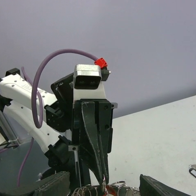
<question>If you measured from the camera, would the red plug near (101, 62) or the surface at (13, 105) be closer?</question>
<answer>That's the red plug near (101, 62).</answer>
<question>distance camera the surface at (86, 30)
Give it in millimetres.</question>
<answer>The camera is 643 mm from the surface at (86, 30).</answer>
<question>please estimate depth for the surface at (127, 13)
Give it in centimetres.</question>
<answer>Somewhere near 64.5 cm.</answer>
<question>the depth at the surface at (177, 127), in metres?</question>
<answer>It's about 0.631 m away.</answer>
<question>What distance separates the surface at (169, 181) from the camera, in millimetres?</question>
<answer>I'd say 459 mm.</answer>
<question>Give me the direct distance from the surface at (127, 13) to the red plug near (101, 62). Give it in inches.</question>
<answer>Straight line: 19.6 in.</answer>
